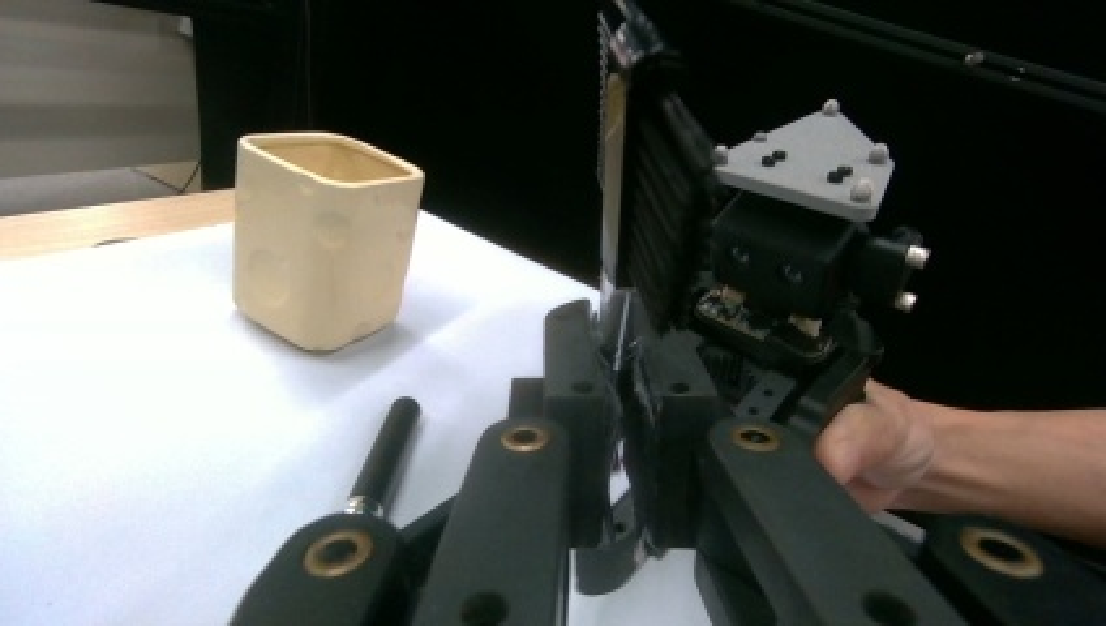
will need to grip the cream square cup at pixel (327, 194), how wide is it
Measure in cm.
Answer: 9.5 cm.
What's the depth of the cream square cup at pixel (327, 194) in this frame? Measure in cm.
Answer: 28.4 cm.
